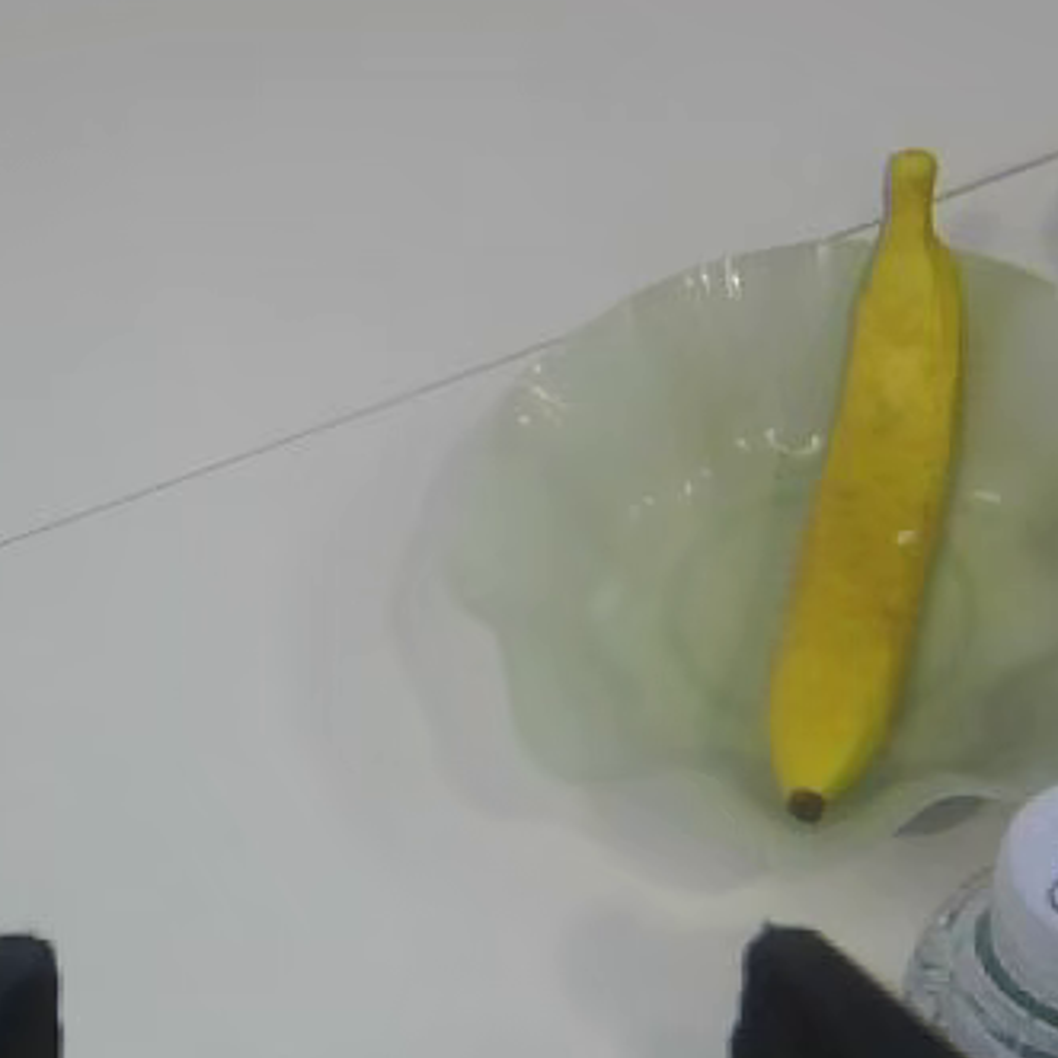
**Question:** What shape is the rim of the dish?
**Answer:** It is roughly round with a wavy, scalloped edge.

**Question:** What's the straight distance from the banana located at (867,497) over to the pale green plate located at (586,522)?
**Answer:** 3.5 inches

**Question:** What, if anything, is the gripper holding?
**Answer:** Nothing; it's empty.

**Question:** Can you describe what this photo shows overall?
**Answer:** A yellow banana lies across a translucent, pale green dish on a white surface crossed by a thin dark line. Part of a clear bottle with a white cap is at the lower right. Two dark gripper fingertips show along the bottom edge.

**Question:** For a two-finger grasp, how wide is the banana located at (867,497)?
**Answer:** 1.5 inches

